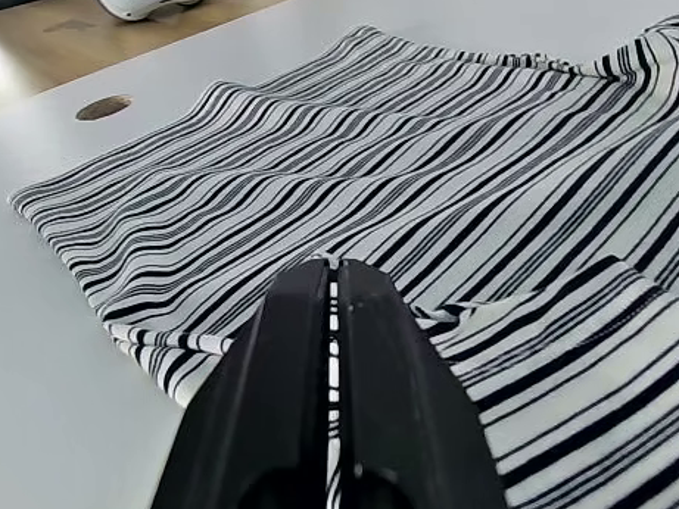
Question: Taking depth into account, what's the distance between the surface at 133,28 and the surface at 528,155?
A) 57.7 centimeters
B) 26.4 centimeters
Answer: A)

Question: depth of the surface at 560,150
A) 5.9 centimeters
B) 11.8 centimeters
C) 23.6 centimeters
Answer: C)

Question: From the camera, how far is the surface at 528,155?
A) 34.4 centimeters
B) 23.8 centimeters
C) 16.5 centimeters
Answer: B)

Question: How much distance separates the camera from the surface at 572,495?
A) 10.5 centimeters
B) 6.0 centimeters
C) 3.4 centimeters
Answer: A)

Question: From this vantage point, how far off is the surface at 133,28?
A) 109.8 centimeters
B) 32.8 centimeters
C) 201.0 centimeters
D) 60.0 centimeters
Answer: D)

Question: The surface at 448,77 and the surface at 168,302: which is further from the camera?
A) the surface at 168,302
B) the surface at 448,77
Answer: B)

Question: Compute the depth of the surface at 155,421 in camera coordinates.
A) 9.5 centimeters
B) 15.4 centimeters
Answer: B)

